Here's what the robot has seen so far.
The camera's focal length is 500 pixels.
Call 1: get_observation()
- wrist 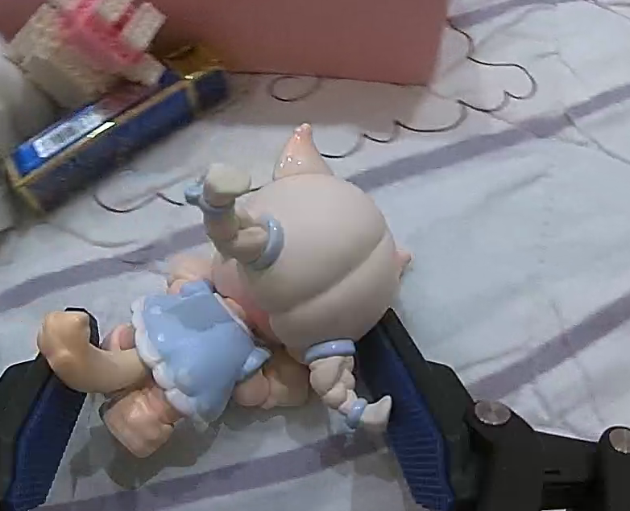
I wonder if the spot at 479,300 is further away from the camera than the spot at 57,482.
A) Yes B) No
A
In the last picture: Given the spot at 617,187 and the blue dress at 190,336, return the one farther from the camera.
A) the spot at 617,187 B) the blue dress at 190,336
A
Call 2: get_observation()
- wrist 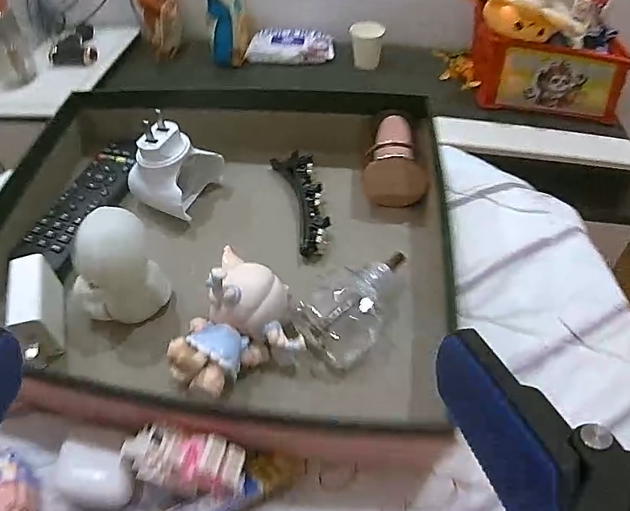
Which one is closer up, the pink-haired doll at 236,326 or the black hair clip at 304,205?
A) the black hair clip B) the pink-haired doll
B
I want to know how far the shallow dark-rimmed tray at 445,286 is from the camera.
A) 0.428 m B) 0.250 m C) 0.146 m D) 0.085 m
B
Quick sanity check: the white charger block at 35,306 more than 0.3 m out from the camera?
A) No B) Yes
A
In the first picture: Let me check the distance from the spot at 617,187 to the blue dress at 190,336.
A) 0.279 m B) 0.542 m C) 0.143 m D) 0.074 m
C
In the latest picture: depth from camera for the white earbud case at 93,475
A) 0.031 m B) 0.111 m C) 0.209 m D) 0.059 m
C
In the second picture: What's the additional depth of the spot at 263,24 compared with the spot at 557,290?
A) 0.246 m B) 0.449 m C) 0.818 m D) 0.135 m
C
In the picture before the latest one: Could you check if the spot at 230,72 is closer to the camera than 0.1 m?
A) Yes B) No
B
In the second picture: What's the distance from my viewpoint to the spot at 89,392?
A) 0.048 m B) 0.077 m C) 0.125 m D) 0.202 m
D
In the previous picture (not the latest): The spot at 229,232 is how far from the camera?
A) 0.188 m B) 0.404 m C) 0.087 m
C
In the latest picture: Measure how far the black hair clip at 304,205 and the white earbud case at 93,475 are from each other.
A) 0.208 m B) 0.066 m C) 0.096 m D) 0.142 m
A
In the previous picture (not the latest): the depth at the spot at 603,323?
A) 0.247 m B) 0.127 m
B
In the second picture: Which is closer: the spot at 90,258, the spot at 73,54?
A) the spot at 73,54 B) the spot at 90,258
B
